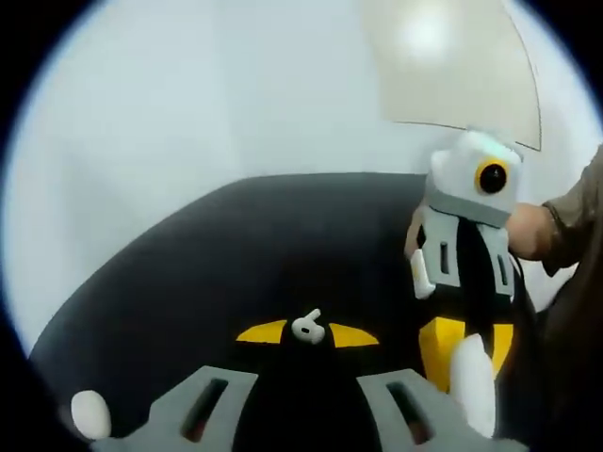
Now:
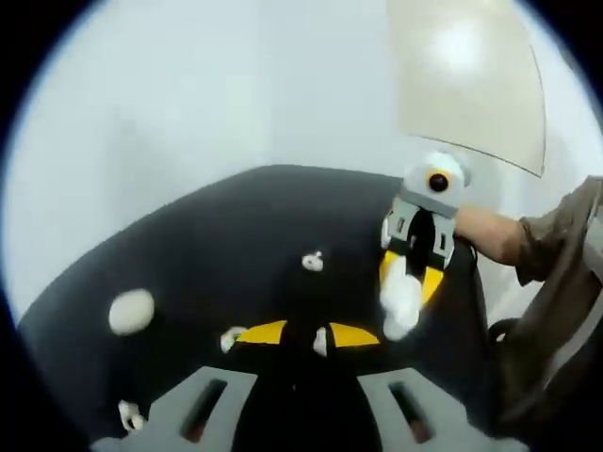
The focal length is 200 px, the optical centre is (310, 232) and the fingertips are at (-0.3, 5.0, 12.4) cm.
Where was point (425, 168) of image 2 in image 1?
[472, 157]
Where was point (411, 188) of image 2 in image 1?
[449, 191]
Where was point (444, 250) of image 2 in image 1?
[507, 284]
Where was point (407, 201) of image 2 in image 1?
[439, 210]
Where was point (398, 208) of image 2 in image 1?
[431, 226]
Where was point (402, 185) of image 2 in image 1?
[430, 187]
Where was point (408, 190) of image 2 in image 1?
[443, 194]
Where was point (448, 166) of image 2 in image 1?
[501, 151]
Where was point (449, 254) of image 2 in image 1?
[512, 288]
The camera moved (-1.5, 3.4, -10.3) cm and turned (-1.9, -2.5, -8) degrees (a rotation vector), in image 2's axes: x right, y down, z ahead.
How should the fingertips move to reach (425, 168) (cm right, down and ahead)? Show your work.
Match in image 1: (472, 157)
Lens distortion: too large to triangulate
Estimated depth ≈ 18.3 cm
Right of the camera ≈ 12.5 cm
Down from the camera ≈ -7.0 cm
Offset = (right, down, depth) − fingertips = (12.5, -7.0, 18.3) − (-0.3, 5.0, 12.4) = (12.8, -12.0, 5.9) cm
Between the fingers? no
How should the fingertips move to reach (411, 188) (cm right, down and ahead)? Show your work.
Match in image 1: (449, 191)
Lens distortion: too large to triangulate
Estimated depth ≈ 20.7 cm
Right of the camera ≈ 11.7 cm
Down from the camera ≈ -5.0 cm
Offset = (right, down, depth) − fingertips = (11.7, -5.0, 20.7) − (-0.3, 5.0, 12.4) = (12.0, -10.0, 8.3) cm
Between the fingers? no
